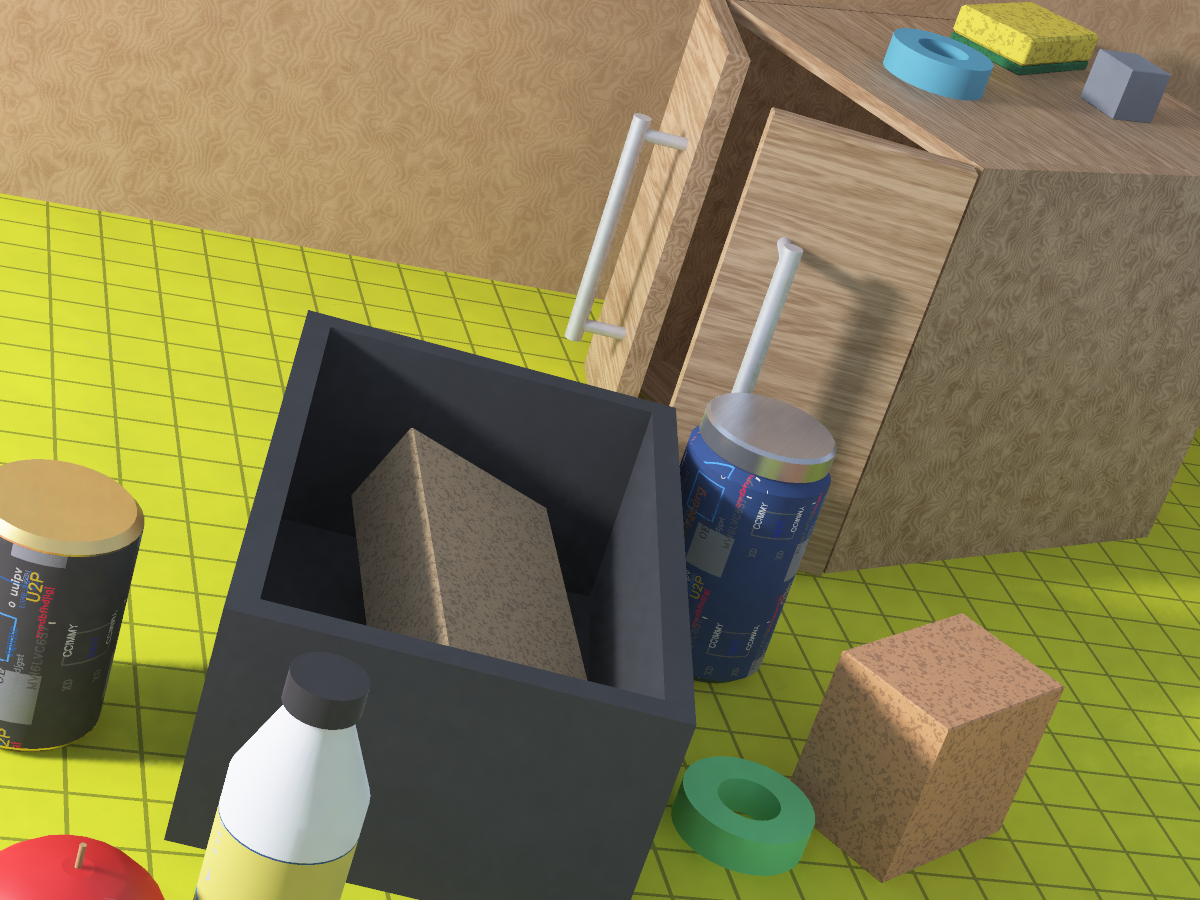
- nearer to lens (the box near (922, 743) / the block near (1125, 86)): The box.
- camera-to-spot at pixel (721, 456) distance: 3.8 feet.
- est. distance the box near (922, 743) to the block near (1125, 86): 1.7 feet.
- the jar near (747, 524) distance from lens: 3.8 feet.
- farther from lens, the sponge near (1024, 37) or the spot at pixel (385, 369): The sponge near (1024, 37).
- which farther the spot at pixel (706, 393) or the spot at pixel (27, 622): The spot at pixel (706, 393).
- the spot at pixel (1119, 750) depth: 4.2 feet.
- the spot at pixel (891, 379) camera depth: 4.3 feet.
